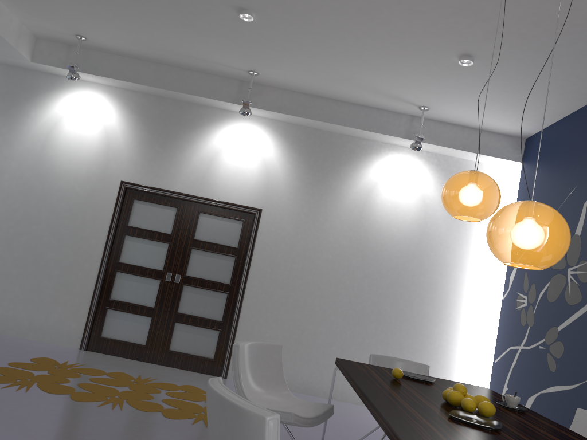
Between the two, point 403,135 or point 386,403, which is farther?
point 403,135

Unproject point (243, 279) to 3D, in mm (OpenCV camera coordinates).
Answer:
(-597, 714, 6121)

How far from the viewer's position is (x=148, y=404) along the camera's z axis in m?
4.32

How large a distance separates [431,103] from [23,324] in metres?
5.36

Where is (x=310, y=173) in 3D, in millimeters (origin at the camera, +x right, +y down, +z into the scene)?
(210, -573, 6315)

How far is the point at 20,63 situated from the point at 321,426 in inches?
214

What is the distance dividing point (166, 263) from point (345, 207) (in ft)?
7.51

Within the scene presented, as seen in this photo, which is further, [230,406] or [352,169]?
[352,169]

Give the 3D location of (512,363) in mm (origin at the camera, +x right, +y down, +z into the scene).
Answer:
(2313, 1519, 5377)

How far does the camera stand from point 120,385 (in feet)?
15.6

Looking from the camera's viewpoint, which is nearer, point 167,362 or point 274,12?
point 274,12

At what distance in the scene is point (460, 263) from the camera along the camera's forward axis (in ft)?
20.5

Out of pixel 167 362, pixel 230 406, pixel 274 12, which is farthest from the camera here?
pixel 167 362

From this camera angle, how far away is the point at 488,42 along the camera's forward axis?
4.20 m

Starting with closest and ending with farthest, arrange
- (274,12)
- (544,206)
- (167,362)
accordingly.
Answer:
(544,206), (274,12), (167,362)

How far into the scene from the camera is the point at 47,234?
6111 mm

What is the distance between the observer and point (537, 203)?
230 centimetres

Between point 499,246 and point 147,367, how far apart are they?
15.0 feet

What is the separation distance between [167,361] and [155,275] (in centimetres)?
103

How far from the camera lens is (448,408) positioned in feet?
8.44

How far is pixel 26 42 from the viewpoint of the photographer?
588cm

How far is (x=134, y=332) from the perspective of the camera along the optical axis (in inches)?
238

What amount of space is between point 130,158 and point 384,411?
4.97 meters
